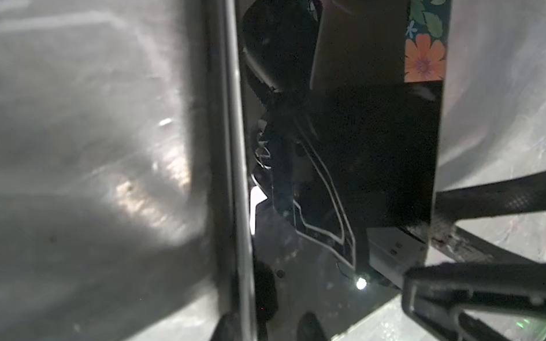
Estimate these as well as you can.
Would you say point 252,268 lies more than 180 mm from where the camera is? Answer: Nope.
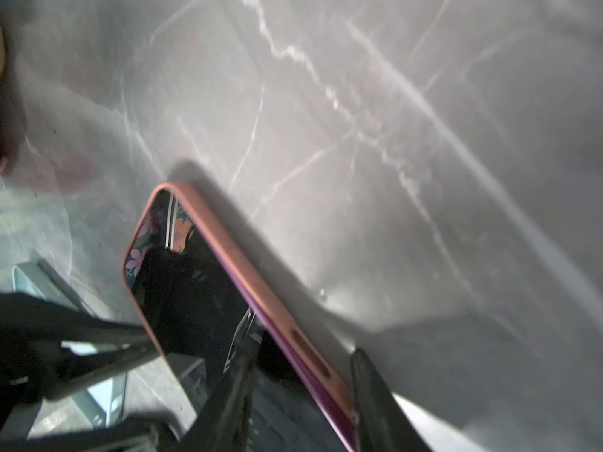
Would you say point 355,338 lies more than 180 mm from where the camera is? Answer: Nope.
